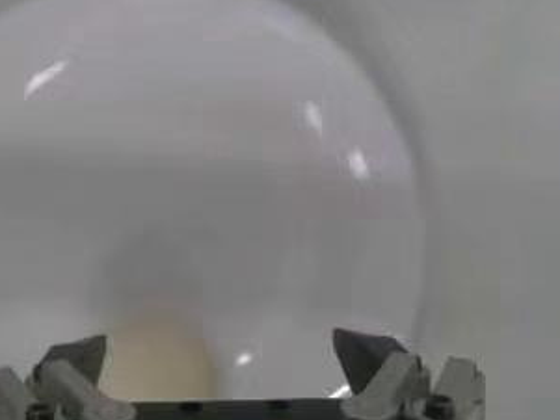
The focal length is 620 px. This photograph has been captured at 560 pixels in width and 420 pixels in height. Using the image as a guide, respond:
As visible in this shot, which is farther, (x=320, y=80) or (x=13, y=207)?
(x=320, y=80)

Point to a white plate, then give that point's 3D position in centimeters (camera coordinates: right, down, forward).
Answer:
[147, 160], at (-8.2, -3.0, 37.1)

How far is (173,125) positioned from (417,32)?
0.18 m

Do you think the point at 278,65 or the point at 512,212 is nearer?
the point at 278,65

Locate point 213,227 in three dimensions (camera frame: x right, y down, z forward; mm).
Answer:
(-42, 11, 379)

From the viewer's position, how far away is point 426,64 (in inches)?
16.70

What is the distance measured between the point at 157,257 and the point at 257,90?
4.78 inches

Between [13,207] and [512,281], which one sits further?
[512,281]

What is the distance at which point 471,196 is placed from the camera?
42.5 cm

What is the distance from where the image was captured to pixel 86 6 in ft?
1.16

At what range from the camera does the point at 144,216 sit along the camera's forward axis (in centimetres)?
37.0

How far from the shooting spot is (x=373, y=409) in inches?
6.07

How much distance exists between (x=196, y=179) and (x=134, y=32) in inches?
3.79

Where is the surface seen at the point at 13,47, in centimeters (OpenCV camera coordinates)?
(-15.4, -9.5, 34.0)

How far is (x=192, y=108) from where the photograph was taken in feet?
1.24

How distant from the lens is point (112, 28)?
14.16 inches

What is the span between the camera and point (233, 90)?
15.09 inches

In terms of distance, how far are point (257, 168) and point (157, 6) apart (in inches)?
4.55
